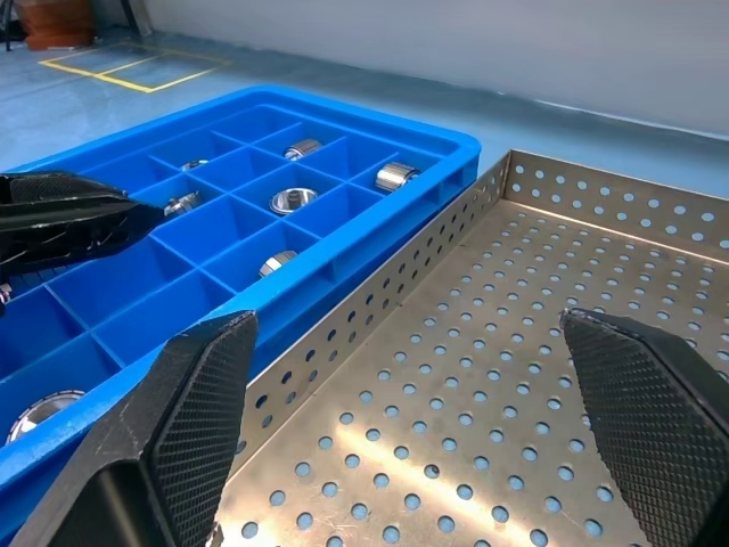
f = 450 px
**Question:** If I'm looking through this camera, how far away is pixel x=423, y=352, in meters? Leave out the unit.
**Answer:** 0.28

**Question:** Give me the depth of pixel x=280, y=311. [meters] Leave out the unit.
**Answer:** 0.24

**Question:** Along the viewing direction, how far away is pixel x=132, y=158, in meters? Leave out the unit.
**Answer:** 0.38

**Question:** Tell me the depth offset from pixel x=279, y=288 to pixel x=695, y=291. [meters] Leave out the unit.
**Answer:** 0.09

